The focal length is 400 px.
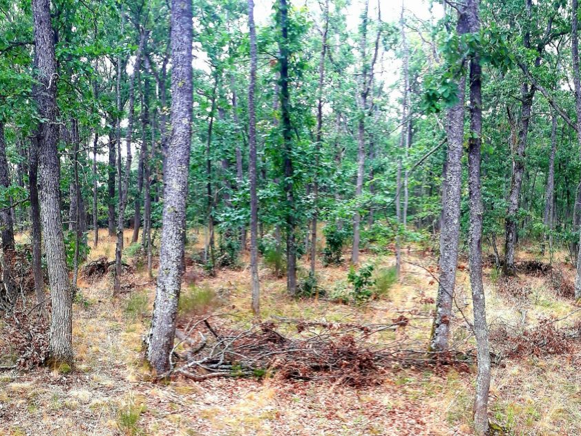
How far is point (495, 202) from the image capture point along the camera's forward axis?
1730 cm

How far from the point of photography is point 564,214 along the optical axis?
32072 millimetres

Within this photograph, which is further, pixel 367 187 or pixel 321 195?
pixel 367 187

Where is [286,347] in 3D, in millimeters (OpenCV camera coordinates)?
(-84, 2566, 7949)

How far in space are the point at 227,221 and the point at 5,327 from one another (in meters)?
6.59

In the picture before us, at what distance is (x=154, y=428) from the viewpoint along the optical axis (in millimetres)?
5253

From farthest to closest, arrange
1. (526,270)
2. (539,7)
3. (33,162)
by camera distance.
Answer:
(526,270) → (539,7) → (33,162)

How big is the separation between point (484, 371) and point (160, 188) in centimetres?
2207

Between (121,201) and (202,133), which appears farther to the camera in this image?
(202,133)

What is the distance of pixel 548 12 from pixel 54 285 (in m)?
16.6

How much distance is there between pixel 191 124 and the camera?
7350 mm

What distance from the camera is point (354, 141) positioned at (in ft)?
71.9

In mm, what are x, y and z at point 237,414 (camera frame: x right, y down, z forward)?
(-781, 2875, 5856)

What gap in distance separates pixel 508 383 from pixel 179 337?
20.6ft

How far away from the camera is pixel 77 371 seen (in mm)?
6801

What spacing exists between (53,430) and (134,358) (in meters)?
2.73

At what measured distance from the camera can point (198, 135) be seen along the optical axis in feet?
63.4

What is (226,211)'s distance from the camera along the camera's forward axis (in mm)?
12980

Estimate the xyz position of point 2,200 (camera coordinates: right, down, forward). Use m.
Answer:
(-5.31, -0.32, 7.32)

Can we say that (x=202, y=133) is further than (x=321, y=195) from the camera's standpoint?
Yes

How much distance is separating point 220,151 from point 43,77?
9588 millimetres

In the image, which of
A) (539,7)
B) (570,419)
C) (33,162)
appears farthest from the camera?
(539,7)

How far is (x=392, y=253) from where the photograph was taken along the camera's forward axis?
16.9 m
